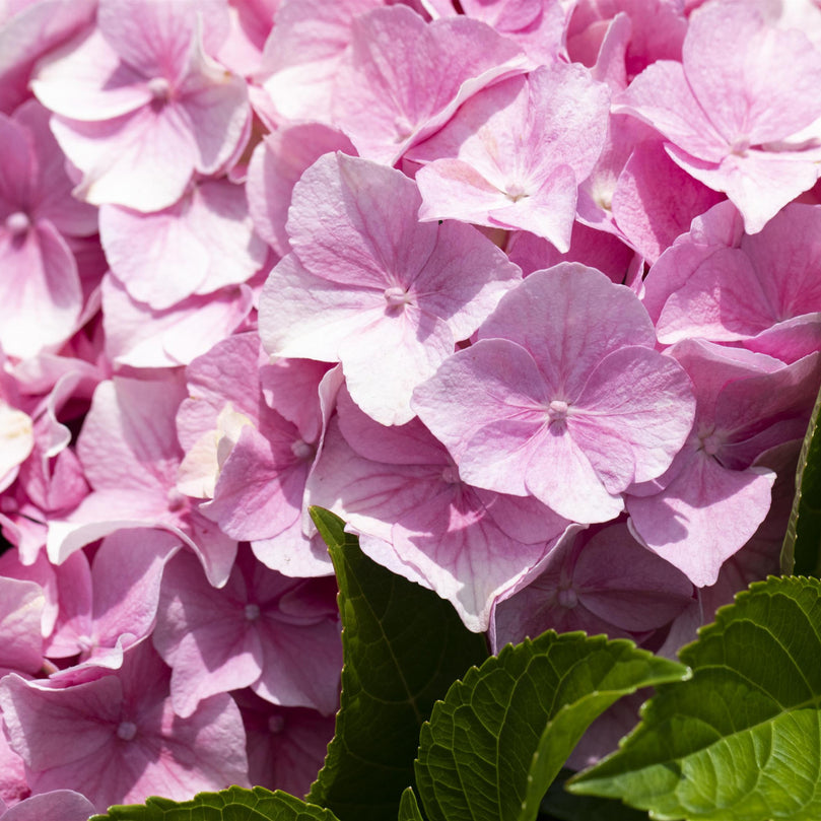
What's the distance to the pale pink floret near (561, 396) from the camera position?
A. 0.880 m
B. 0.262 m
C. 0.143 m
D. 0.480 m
B. 0.262 m
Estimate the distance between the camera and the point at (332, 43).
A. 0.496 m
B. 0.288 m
B. 0.288 m
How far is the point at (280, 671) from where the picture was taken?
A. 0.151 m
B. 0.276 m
B. 0.276 m
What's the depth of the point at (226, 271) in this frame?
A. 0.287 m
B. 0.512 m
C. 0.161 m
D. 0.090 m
A. 0.287 m
